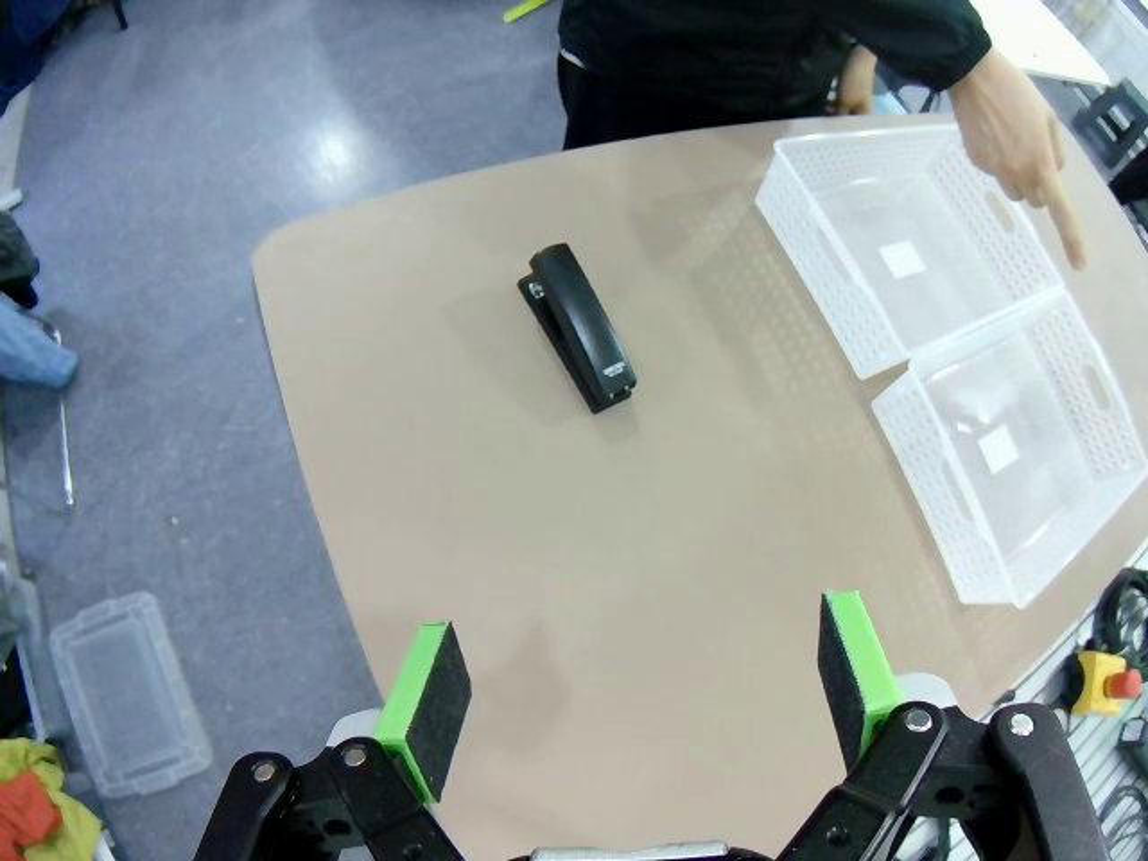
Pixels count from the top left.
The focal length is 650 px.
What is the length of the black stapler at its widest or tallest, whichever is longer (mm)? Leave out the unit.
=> 119
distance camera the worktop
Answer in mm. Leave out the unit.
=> 435
